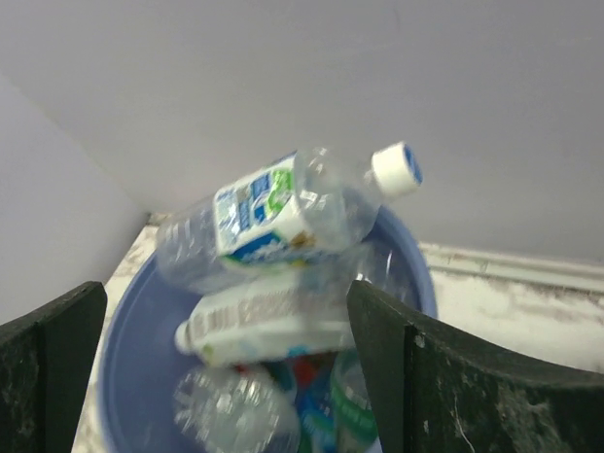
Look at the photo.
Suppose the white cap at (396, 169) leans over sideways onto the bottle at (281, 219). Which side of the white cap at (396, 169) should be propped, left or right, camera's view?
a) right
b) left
b
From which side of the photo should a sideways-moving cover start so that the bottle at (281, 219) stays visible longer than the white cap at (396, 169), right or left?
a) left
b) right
b
